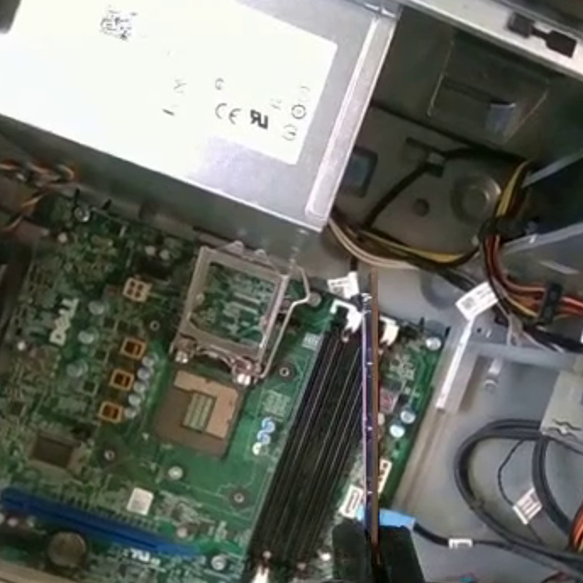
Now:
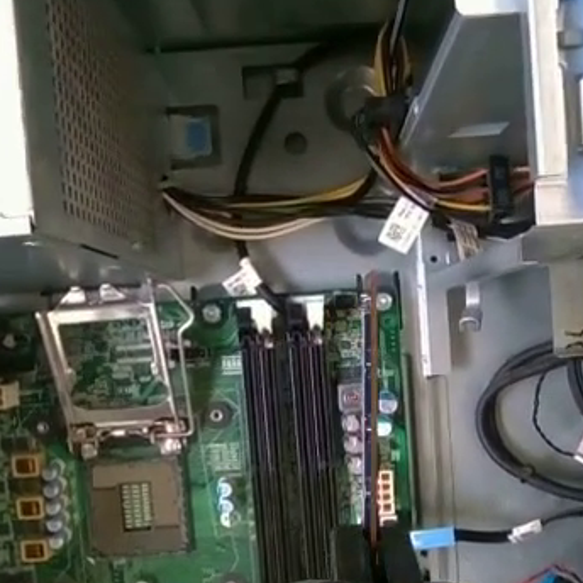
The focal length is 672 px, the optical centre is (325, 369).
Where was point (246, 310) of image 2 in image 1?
[344, 310]
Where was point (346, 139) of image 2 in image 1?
[455, 221]
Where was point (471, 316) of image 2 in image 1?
[493, 381]
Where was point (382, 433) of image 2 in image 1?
[394, 434]
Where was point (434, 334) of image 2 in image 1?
[456, 381]
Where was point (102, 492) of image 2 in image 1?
[177, 391]
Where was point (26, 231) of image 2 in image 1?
[317, 229]
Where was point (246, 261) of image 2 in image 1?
[354, 274]
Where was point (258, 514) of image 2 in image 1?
[283, 455]
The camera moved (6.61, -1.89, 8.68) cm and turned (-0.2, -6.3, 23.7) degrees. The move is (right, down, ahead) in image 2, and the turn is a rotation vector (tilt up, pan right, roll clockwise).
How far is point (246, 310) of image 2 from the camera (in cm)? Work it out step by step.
Match in image 1: (344, 310)
Lens distortion: small
With the camera's turn undone = (344, 310) rotated by (0.2, 6.3, -23.7) degrees = (390, 289)
Disparity in x = 390 - 246 = 144 px
Pixels from centre = 390 - 325 = 65 px
Depth = (focal length · move right - pixels from centre · move ahead) / disparity = (672 · 6.61 - 65 · 8.68) / 144 = (4441.92 - 564.2) / 144 = 3877.72 / 144 = 26.9 cm
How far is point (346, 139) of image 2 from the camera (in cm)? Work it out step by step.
Match in image 1: (455, 221)
Lens distortion: small
With the camera's turn undone = (455, 221) rotated by (0.2, 6.3, -23.7) degrees = (458, 159)
Disparity in x = 458 - 346 = 112 px
Pixels from centre = 458 - 325 = 133 px
Depth = (focal length · move right - pixels from centre · move ahead) / disparity = (672 · 6.61 - 133 · 8.68) / 112 = (4441.92 - 1154.44) / 112 = 3287.48 / 112 = 29.4 cm
